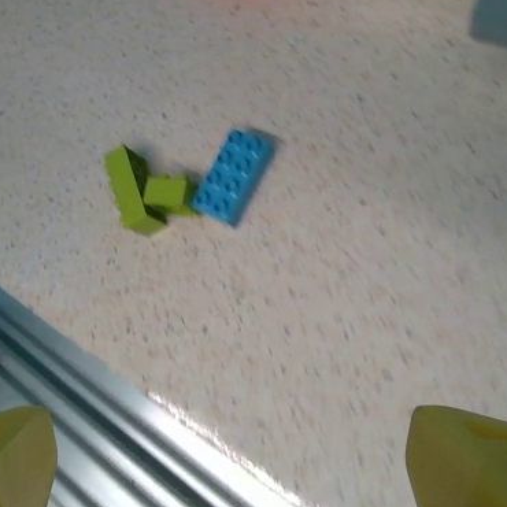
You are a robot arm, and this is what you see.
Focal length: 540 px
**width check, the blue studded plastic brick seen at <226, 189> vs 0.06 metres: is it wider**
no

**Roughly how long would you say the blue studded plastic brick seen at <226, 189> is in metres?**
I make the blue studded plastic brick seen at <226, 189> about 0.064 metres.

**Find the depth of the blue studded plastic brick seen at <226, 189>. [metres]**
Looks like 0.369 metres.

